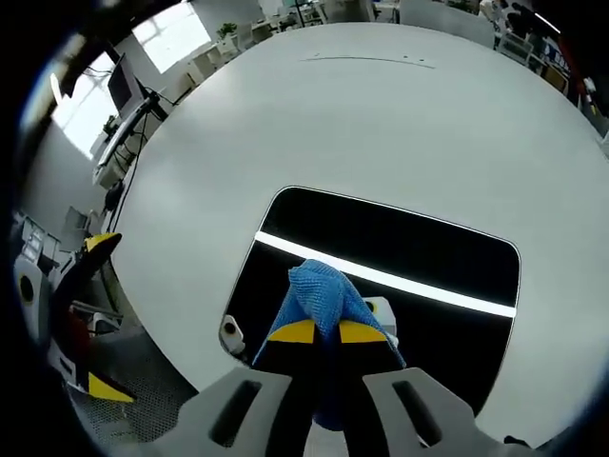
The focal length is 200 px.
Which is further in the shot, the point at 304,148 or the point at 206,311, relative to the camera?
the point at 304,148

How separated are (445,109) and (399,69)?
15.2 cm

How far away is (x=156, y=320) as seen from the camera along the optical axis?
16.7 centimetres

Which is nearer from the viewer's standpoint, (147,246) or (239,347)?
(239,347)

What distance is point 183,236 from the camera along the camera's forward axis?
0.202m

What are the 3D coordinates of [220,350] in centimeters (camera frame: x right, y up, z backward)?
(-8.3, -10.6, -14.1)

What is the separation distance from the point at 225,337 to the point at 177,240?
0.134 m

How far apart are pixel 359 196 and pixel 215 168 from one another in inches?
7.49

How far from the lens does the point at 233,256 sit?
0.173m

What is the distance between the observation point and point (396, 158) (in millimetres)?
175

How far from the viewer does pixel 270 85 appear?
0.307 m

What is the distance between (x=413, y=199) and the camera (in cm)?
15.4

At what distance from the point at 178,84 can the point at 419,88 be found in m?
4.653

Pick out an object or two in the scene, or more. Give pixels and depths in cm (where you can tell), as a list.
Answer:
- cloth (324,290): 9.2 cm
- mirror (400,248)

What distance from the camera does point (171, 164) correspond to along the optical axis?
0.284 m

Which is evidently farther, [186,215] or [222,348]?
[186,215]

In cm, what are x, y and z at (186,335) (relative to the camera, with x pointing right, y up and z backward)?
(-12.9, -10.6, -15.2)

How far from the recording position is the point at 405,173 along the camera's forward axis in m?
0.166
